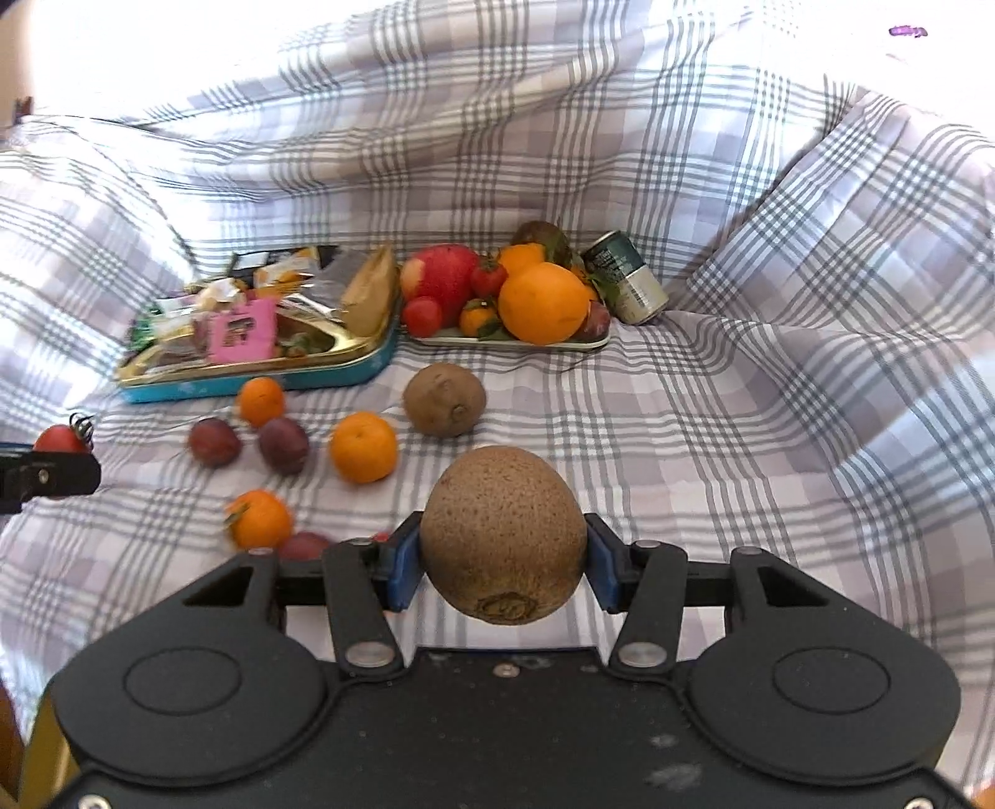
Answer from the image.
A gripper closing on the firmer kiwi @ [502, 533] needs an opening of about 2 inches.
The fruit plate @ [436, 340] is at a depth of 15 inches.
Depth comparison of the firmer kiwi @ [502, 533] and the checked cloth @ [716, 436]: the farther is the checked cloth.
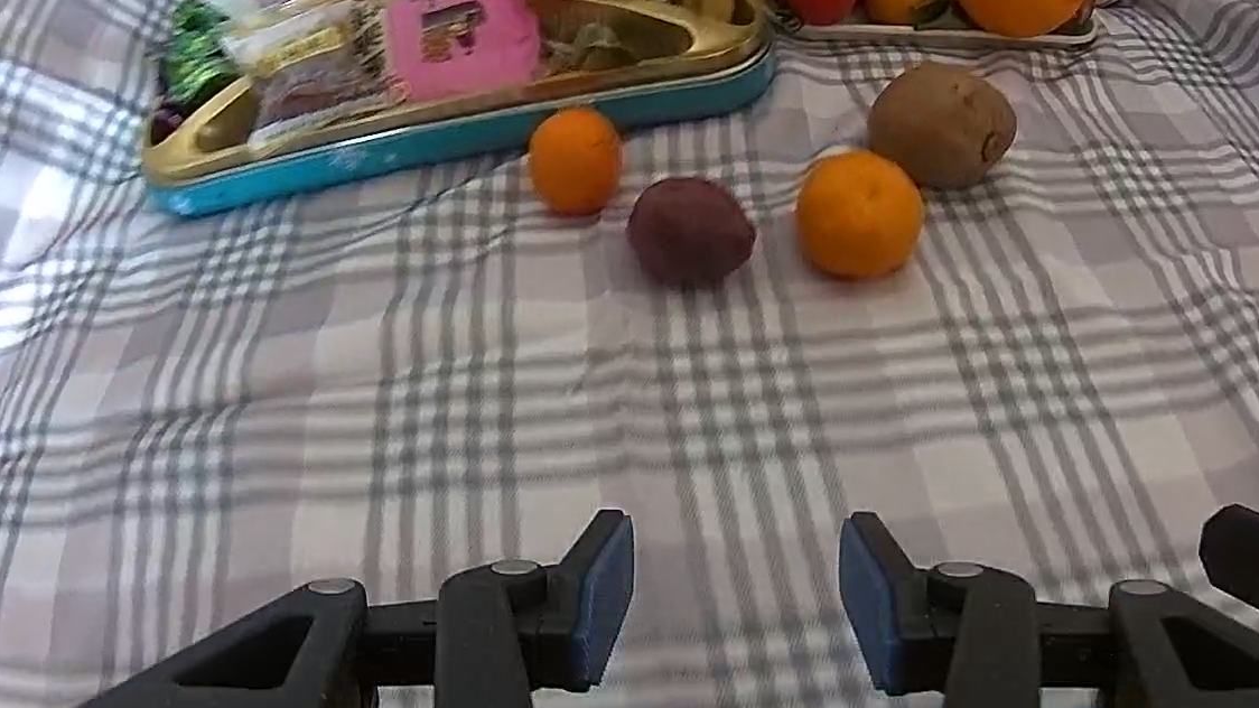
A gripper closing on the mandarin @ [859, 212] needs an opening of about 2 inches.
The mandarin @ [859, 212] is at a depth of 11 inches.
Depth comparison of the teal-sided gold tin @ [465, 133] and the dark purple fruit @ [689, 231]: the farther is the teal-sided gold tin.
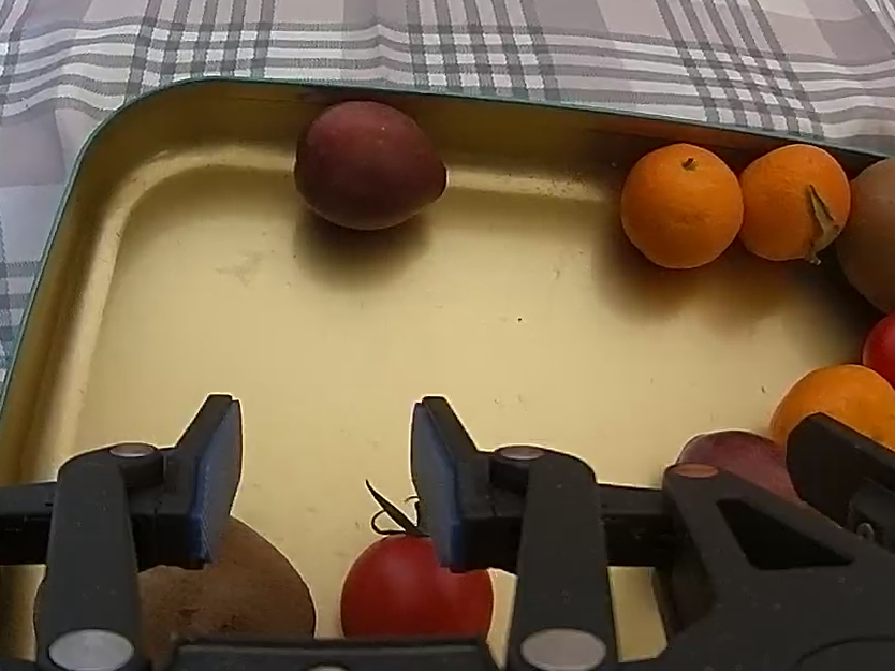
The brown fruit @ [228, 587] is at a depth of 6 inches.
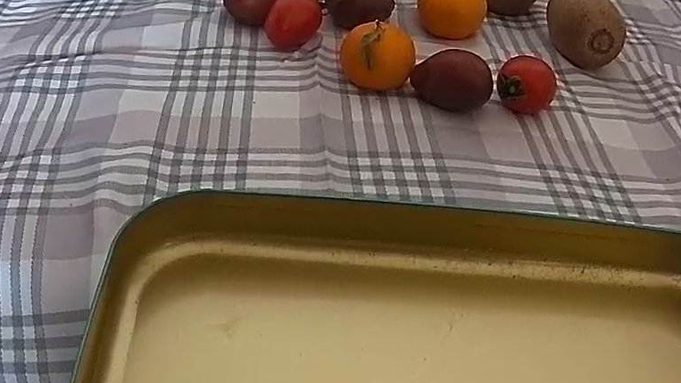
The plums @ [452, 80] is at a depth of 13 inches.
